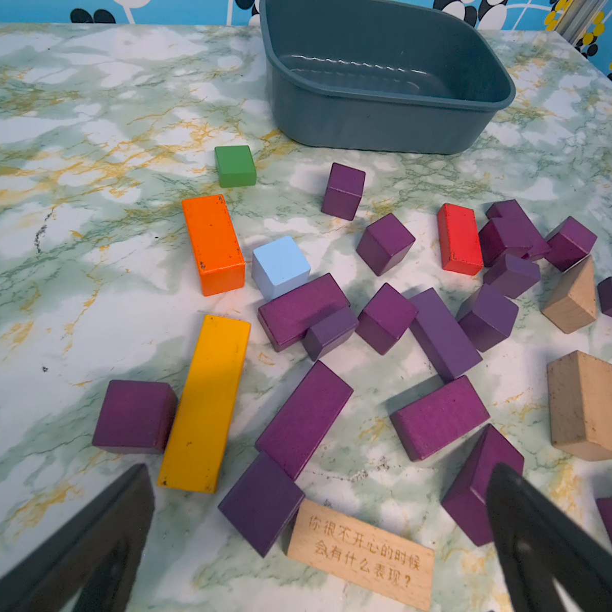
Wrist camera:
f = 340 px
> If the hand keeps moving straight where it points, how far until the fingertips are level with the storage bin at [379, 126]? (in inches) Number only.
11.1
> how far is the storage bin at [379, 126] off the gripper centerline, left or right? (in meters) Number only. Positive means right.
0.061
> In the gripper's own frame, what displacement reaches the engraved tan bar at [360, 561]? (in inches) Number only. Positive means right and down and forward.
0.9, 4.2, 1.3
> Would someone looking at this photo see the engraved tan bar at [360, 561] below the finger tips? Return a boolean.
True
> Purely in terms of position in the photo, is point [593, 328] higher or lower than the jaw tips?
Higher
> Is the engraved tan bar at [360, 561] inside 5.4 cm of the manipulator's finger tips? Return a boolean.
False
